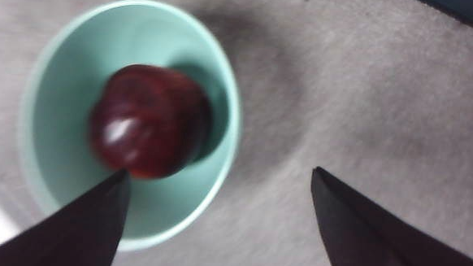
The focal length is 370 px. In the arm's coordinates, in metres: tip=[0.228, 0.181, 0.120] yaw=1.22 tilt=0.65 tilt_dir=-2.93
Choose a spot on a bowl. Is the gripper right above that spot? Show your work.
Bowl: pixel (49, 85)
Where the gripper would land: (280, 170)
Offset right in the picture ≈ -0.120 m
Offset up in the picture ≈ 0.046 m
Picture right, in the arm's axes = (cos(yaw), sin(yaw)) = (cos(1.22), sin(1.22)) = (0.344, 0.939)
Picture up, in the arm's axes = (-sin(yaw), cos(yaw)) = (-0.939, 0.344)
Move = offset right · picture right + offset up · picture up = -0.120 · (0.344, 0.939) + 0.046 · (-0.939, 0.344) = (-0.084, -0.097) m
Target = tip + move = (0.228, 0.181) + (-0.084, -0.097) = (0.144, 0.084) m
Distance to move = √((-0.084)² + (-0.097)²) = 0.128 m
Lined up (within 0.02 m)? 0.128 ≥ 0.02, so no
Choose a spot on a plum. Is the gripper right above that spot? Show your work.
Plum: pixel (149, 120)
Where the gripper would land: (280, 170)
Offset right in the picture ≈ -0.049 m
Offset up in the picture ≈ 0.024 m
Picture right, in the arm's axes = (cos(yaw), sin(yaw)) = (cos(1.22), sin(1.22)) = (0.344, 0.939)
Picture up, in the arm's axes = (-sin(yaw), cos(yaw)) = (-0.939, 0.344)
Move = offset right · picture right + offset up · picture up = -0.049 · (0.344, 0.939) + 0.024 · (-0.939, 0.344) = (-0.039, -0.038) m
Target = tip + move = (0.228, 0.181) + (-0.039, -0.038) = (0.189, 0.143) m
Distance to move = √((-0.039)² + (-0.038)²) = 0.054 m
Lined up (within 0.02 m)? 0.054 ≥ 0.02, so no
